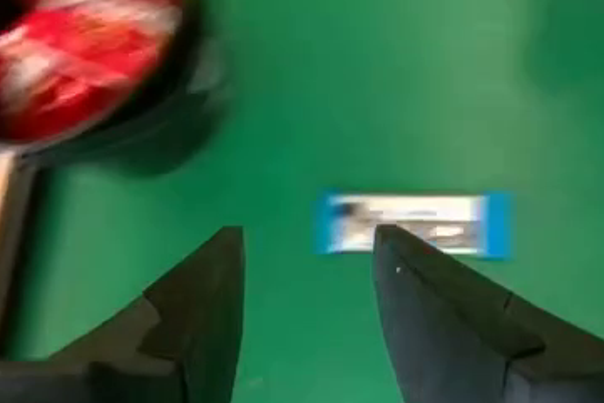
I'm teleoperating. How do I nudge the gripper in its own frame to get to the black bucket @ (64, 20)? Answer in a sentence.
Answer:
In the end effector's own frame, reaching the black bucket @ (64, 20) takes a move of 0.103 meters left, 0.030 meters up and 0.156 meters forward.
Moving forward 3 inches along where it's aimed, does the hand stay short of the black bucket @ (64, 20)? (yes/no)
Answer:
yes
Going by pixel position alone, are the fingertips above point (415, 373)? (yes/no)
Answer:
Yes.
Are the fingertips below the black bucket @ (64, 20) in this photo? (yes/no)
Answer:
Yes.
